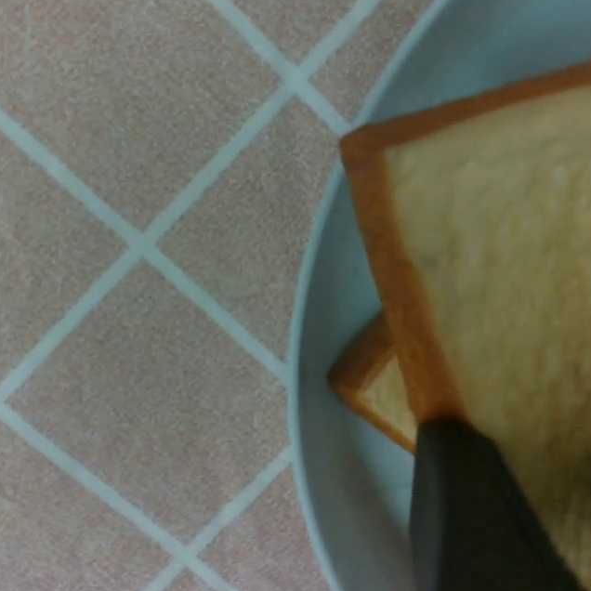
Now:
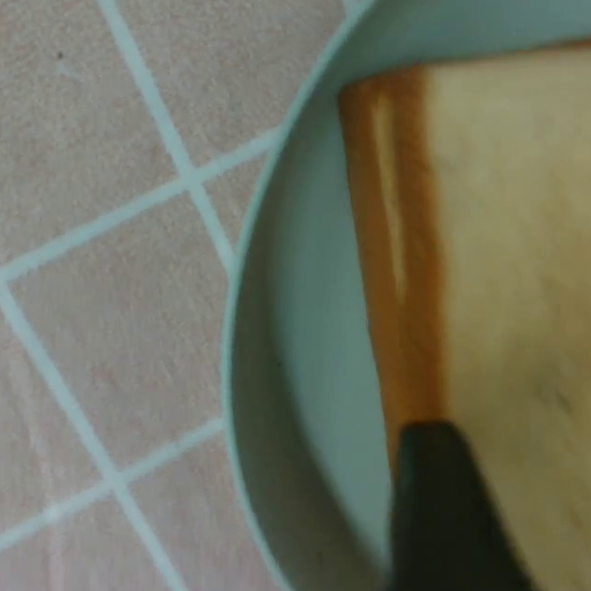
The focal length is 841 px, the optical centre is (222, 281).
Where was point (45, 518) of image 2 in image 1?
out of view
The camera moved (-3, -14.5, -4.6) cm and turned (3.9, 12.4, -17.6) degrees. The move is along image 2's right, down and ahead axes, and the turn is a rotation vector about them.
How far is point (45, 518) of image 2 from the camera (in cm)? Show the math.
In image 1: out of view, so can't triangulate
Depth ≈ 16.6 cm
